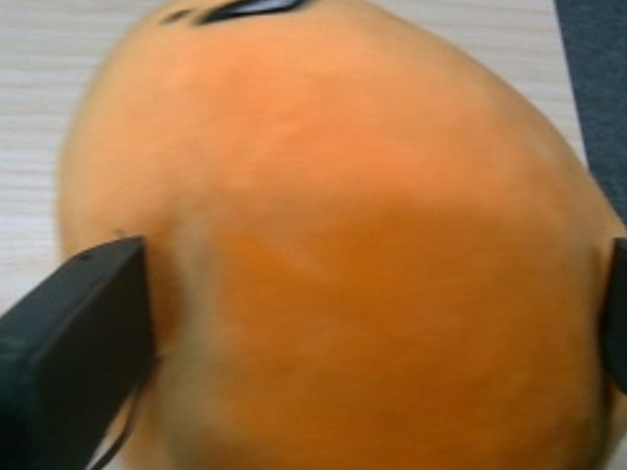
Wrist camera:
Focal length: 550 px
what is distance of the point at (x=251, y=238) to the camera
Answer in cm. Digits only.
7.9
If you measured straight from the point at (x=82, y=392) to the point at (x=249, y=362) with a ruler, what would you get? Answer in cm. Digits only.
2.2
Can you tell how far the point at (x=249, y=362) is from the camera? Answer in cm. Digits only.
7.9
I'm wondering how far the point at (x=390, y=332) is from the point at (x=251, y=238). Answer in cm. Digits only.
2.4
